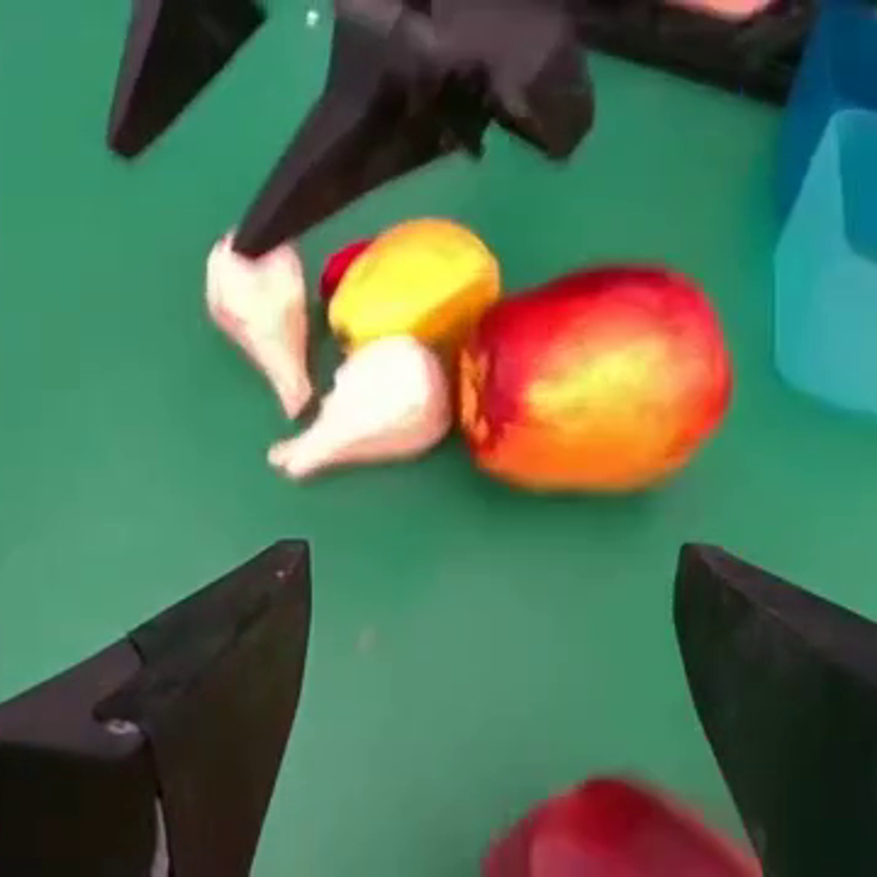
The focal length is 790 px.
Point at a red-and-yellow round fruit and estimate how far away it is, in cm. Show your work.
Location: (595, 373)
Edges: (459, 378), (729, 378)
Size in the image = 729 − 459 = 270 px
True size ≈ 8.3 cm
Distance = focal length × true size ÷ size in the image = 790 × 8.3 ÷ 270 = 24.3 cm
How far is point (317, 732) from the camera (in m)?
0.22
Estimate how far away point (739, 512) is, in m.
0.29
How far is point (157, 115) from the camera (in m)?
0.26
